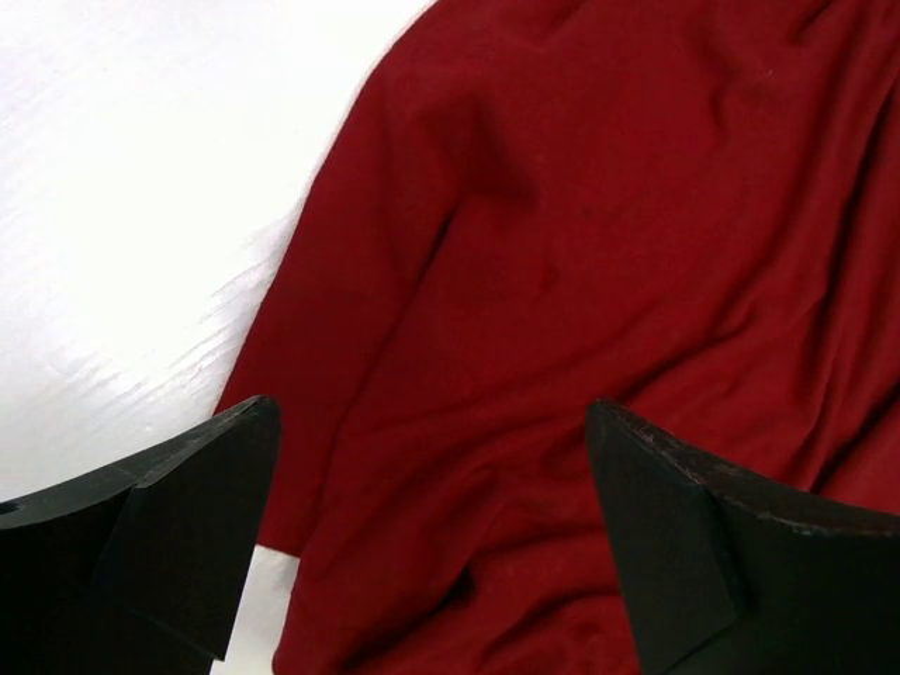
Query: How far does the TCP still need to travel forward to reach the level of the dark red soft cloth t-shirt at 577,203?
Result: 9.9 centimetres
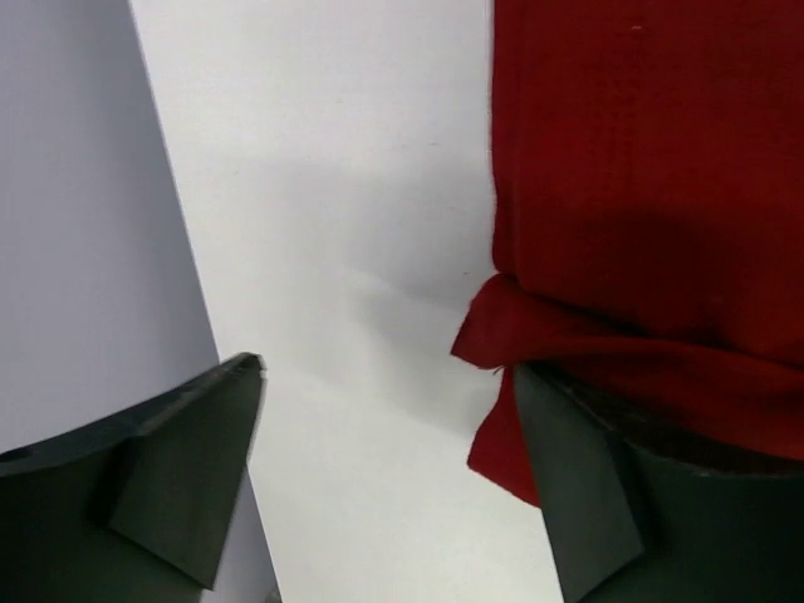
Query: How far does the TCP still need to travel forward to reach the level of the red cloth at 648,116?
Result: 1.4 centimetres
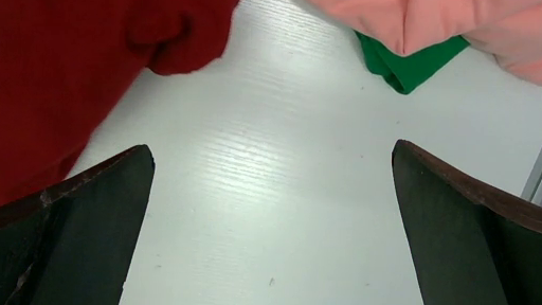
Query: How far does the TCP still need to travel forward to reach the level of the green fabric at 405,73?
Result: 11.2 centimetres
